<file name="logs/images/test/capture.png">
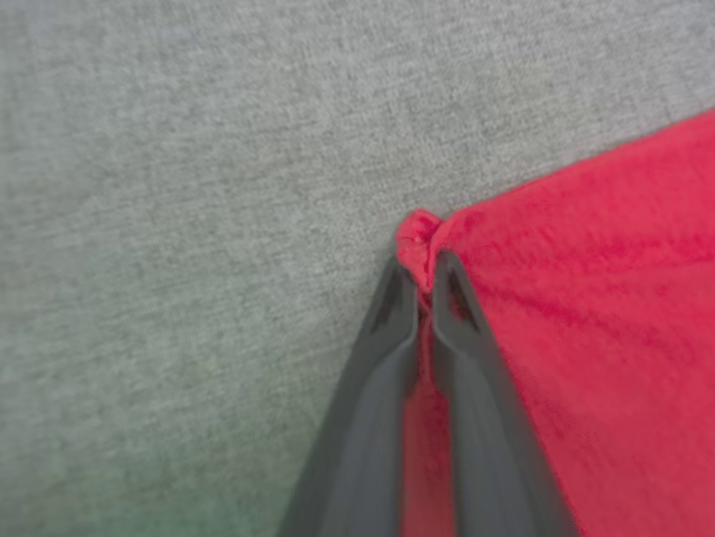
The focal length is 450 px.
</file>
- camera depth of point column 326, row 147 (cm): 9.5
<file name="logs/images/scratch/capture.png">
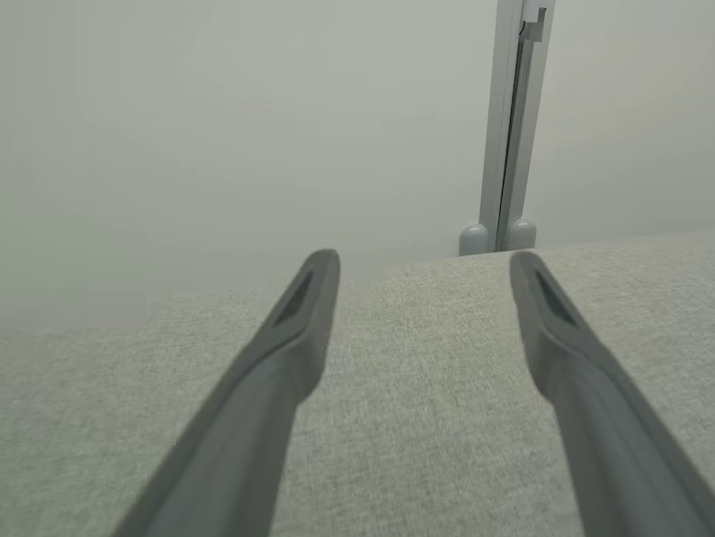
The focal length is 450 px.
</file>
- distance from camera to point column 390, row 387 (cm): 18.3
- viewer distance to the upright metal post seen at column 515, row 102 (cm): 49.9
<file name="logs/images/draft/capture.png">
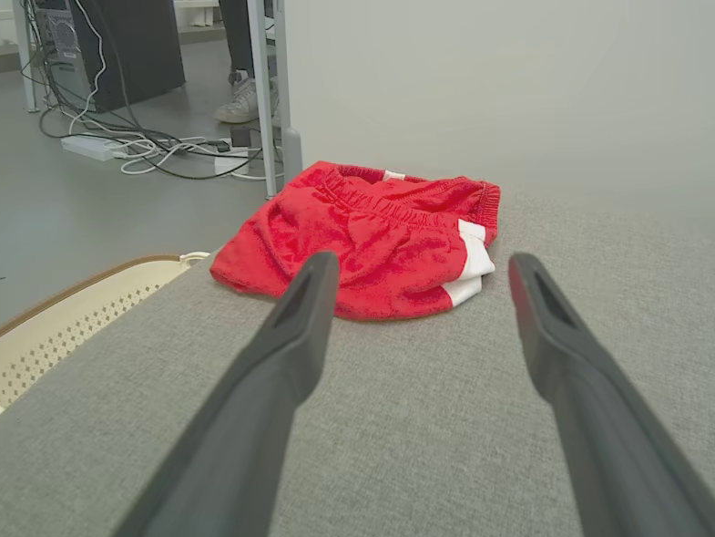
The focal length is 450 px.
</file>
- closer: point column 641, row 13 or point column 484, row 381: point column 484, row 381
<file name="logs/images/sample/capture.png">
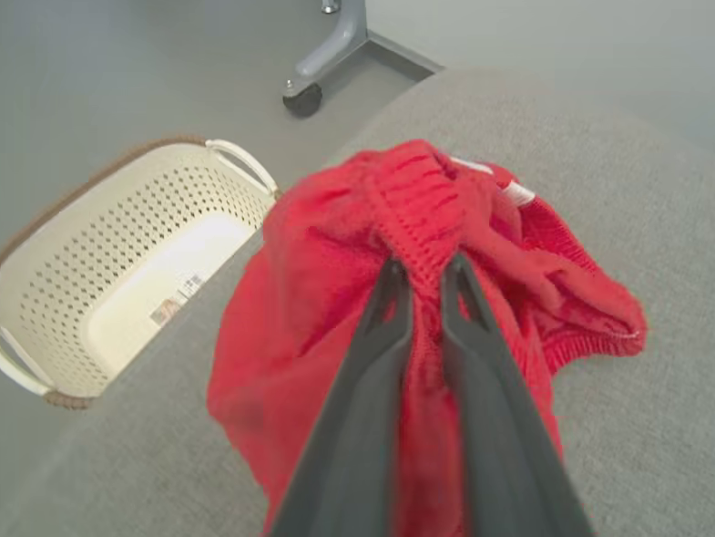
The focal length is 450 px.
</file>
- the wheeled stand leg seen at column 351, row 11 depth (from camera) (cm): 77.9
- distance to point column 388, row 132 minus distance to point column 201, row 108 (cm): -55.9
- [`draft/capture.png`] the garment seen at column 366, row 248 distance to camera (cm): 30.9
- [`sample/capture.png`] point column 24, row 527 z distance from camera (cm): 23.8
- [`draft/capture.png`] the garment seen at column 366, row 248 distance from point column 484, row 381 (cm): 11.9
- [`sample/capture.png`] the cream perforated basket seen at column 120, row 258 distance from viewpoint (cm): 65.6
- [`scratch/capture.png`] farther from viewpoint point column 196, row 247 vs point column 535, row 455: point column 196, row 247
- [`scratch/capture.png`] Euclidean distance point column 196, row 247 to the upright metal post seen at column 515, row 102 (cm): 41.3
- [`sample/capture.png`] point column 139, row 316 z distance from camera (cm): 63.9
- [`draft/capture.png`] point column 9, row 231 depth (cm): 122.2
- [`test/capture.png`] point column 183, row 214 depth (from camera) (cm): 9.6
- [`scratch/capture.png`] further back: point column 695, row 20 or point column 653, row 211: point column 653, row 211
